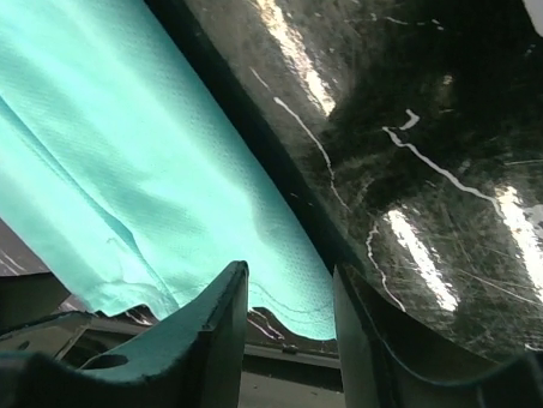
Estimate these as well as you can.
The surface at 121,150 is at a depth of 18.1 centimeters.
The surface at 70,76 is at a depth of 16.3 centimeters.
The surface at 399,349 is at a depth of 7.9 centimeters.
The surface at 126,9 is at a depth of 12.7 centimeters.
